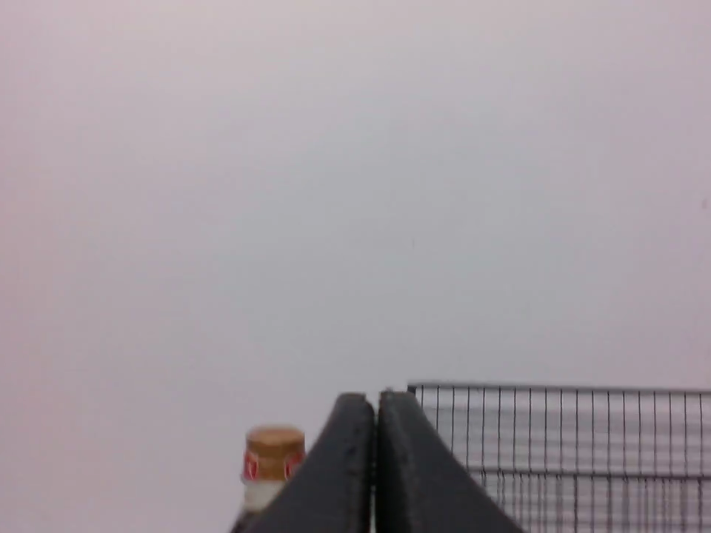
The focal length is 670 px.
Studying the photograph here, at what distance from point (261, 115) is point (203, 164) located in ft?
0.21

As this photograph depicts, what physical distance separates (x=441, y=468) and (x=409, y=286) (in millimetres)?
501

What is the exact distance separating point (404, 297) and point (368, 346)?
0.05 metres

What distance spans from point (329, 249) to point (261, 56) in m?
0.17

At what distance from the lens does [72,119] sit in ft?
1.89

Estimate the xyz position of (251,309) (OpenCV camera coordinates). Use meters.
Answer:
(-0.090, 0.037, 0.582)

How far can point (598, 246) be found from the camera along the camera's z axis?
1.945ft

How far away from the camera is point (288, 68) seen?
1.895ft

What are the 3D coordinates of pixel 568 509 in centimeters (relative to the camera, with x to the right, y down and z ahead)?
(19.0, 21.7, 59.4)

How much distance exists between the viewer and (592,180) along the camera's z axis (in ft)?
1.94

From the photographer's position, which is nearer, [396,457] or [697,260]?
[396,457]

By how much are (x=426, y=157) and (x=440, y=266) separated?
9.7 cm

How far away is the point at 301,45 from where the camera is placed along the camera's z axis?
57.8 centimetres

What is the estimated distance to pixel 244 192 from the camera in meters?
0.58

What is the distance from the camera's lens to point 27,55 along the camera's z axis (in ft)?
1.88

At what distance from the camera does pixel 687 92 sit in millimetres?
591

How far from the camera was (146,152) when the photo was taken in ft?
1.89

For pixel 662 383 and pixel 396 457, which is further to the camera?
pixel 662 383

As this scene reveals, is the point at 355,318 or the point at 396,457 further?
the point at 355,318

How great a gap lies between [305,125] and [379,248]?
4.88 inches

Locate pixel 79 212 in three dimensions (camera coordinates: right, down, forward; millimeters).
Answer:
(-235, -46, 576)
